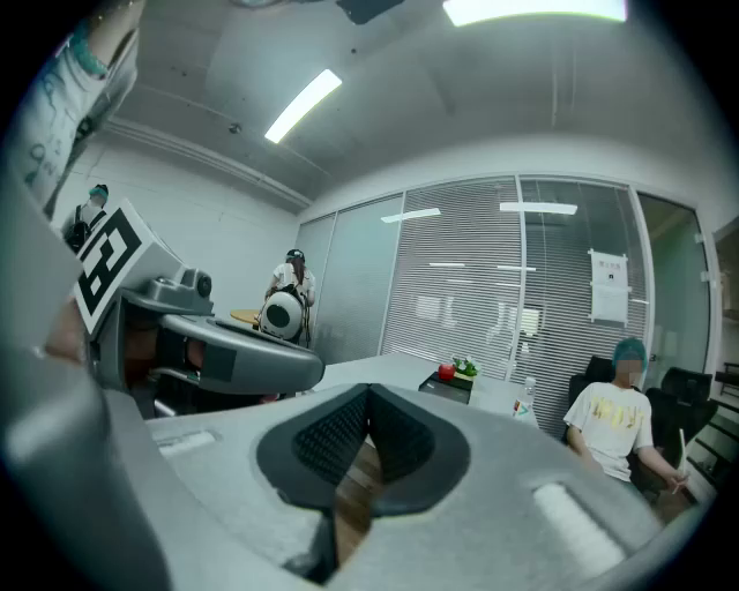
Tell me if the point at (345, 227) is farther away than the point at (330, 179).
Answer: no
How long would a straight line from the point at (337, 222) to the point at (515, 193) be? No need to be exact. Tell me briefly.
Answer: Roughly 2.2 m.
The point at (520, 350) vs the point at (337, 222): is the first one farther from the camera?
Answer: no
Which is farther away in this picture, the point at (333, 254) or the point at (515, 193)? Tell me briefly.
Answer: The point at (333, 254) sits farther back.
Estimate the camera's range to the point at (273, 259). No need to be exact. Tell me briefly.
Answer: Roughly 3.1 m from the viewpoint.
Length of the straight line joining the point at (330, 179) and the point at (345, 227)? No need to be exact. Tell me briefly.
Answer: Around 1.4 m.
